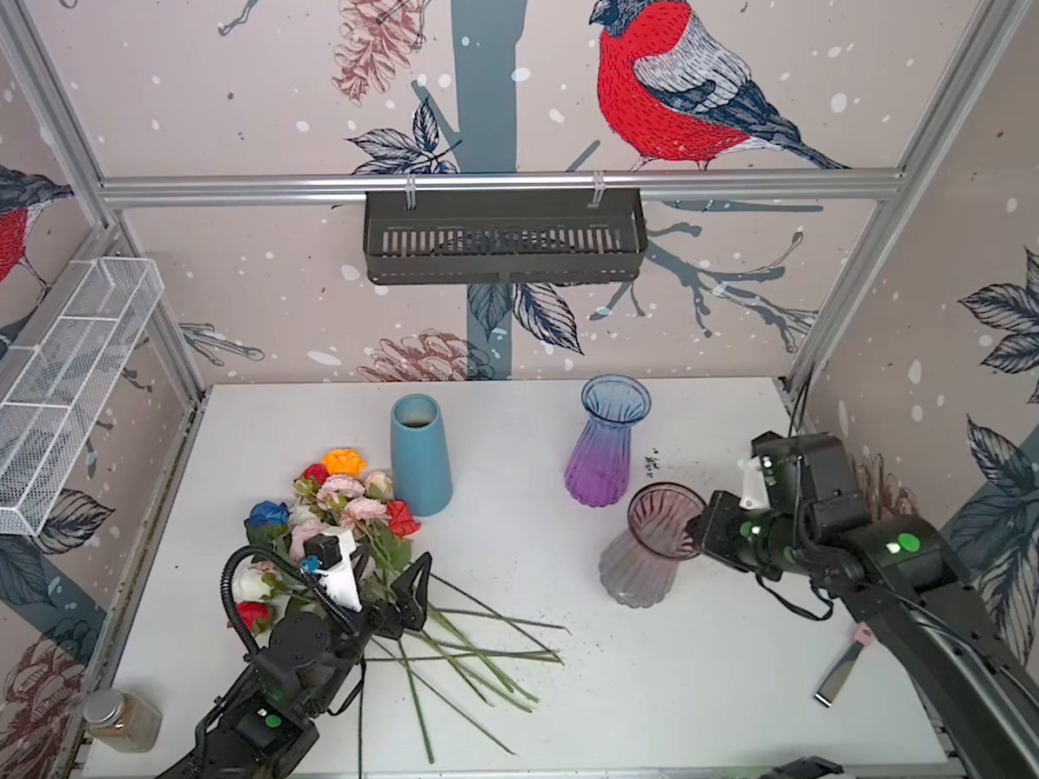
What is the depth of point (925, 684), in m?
0.462
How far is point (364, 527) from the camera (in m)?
0.953
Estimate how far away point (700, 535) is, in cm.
64.7
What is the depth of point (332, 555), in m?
0.673
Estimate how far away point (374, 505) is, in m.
0.954
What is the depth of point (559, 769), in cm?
80.8
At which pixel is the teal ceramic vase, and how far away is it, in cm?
(424, 464), 93.3 cm
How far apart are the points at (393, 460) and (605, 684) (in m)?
0.446
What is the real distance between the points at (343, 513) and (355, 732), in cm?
30.7
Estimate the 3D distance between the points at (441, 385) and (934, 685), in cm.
96.0
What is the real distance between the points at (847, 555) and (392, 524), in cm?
64.5
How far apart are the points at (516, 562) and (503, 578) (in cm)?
3.9
